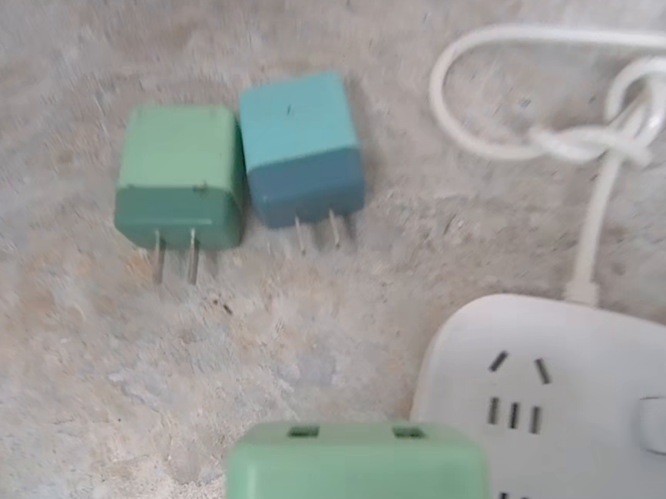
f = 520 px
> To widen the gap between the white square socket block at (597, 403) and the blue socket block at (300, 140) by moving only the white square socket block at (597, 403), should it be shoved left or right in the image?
right
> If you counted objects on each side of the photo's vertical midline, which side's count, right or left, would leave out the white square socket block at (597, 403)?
left
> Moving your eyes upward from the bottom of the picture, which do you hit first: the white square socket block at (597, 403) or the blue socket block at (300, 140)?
the white square socket block
